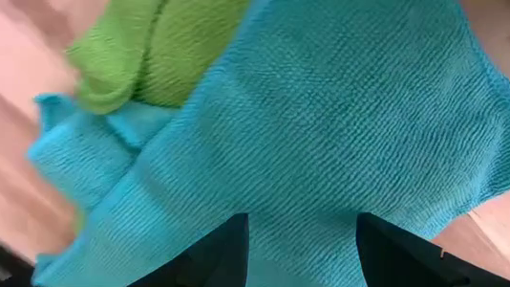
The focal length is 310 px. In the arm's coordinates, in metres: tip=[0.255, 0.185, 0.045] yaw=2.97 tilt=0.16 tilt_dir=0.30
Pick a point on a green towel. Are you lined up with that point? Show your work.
Green towel: at (148, 48)
Going straight down, the gripper lands at: (310, 204)
Error right in the picture ≈ -0.068 m
Error up in the picture ≈ 0.055 m
Picture right, in the arm's axes = (cos(yaw), sin(yaw)) = (cos(2.97), sin(2.97)) = (-0.985, 0.171)
Picture up, in the arm's axes = (-sin(yaw), cos(yaw)) = (-0.171, -0.985)
Move = error right × picture right + error up × picture up = -0.068 × (-0.985, 0.171) + 0.055 × (-0.171, -0.985) = (0.058, -0.066) m
Target = tip + move = (0.255, 0.185) + (0.058, -0.066) = (0.313, 0.119) m
Distance to move = √(0.058² + (-0.066)²) = 0.088 m
Lined up (within 0.02 m)? 0.088 ≥ 0.02, so no
